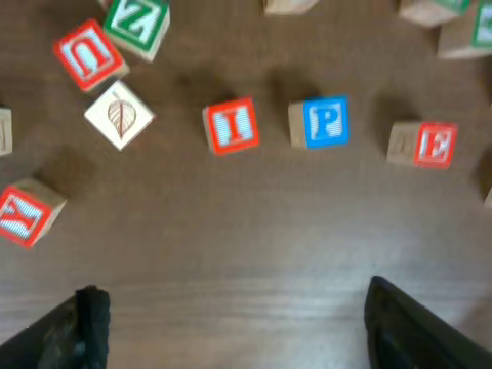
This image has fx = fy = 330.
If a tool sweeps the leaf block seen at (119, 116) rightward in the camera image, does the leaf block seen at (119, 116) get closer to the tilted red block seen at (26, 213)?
no
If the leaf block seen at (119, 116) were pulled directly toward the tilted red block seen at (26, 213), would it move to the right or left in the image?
left
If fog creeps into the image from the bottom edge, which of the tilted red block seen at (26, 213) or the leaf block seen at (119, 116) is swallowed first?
the tilted red block
